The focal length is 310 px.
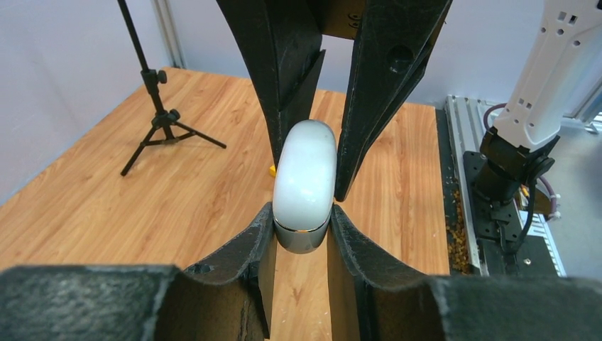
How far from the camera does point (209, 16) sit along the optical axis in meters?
0.748

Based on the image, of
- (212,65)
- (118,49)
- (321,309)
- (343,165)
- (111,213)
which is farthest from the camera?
(212,65)

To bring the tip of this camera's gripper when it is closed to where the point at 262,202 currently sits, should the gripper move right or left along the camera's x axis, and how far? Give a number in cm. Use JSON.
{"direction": "left", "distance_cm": 7.2}

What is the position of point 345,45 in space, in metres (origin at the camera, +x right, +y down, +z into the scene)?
(0.090, -0.299, 0.713)

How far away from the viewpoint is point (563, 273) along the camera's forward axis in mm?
434

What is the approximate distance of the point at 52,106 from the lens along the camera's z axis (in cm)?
54.6

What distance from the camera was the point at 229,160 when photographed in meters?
0.578

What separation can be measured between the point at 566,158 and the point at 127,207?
0.824 metres

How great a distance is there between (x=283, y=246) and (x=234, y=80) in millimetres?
726

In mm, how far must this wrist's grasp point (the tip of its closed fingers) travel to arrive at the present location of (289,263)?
310

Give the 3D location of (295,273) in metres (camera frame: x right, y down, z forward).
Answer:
(-0.015, 0.140, 0.428)

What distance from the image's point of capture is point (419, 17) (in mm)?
82

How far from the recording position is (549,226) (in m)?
0.492

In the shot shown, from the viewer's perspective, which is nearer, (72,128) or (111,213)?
(111,213)

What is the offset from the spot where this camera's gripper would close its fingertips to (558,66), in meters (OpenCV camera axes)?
(0.275, -0.134, 0.180)

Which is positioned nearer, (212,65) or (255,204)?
(255,204)

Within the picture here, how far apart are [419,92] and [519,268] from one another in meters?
0.474

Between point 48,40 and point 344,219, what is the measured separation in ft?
2.143

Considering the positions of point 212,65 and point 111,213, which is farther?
point 212,65

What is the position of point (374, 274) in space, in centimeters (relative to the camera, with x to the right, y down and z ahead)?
(1.6, 2.4, 7.1)

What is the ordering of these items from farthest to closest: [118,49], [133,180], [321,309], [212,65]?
[212,65] > [118,49] > [133,180] > [321,309]

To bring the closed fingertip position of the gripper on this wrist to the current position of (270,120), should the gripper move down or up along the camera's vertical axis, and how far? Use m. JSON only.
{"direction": "up", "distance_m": 0.040}

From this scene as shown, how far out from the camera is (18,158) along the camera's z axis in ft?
1.662

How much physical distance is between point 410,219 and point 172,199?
395mm

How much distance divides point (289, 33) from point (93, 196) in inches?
21.17

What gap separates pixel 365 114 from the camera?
0.113 meters

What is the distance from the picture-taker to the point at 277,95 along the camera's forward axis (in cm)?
12.0
